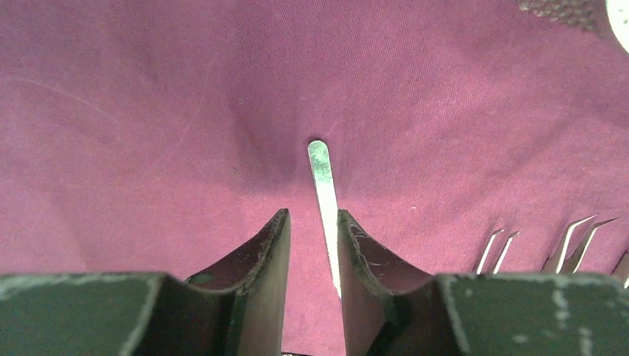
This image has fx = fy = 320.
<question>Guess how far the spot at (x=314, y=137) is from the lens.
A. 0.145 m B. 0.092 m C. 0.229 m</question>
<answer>A</answer>
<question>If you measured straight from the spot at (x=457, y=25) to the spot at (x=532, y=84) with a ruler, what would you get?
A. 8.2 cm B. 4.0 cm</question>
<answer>B</answer>
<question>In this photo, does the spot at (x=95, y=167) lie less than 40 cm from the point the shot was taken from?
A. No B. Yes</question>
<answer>B</answer>
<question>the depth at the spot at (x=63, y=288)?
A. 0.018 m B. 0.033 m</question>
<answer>B</answer>
